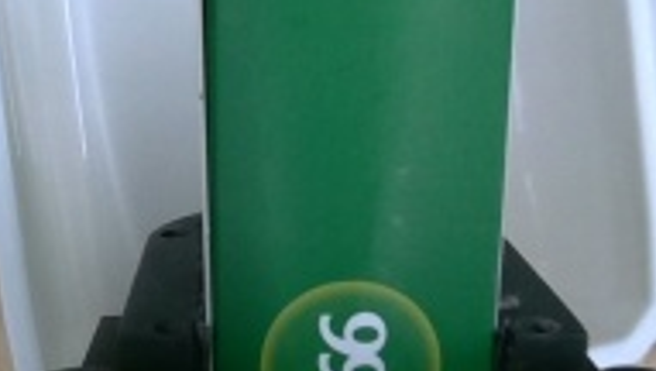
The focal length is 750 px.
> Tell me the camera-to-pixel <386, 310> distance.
about 7.1 cm
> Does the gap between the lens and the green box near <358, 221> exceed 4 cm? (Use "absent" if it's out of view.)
yep
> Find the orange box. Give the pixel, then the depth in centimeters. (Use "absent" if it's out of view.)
absent
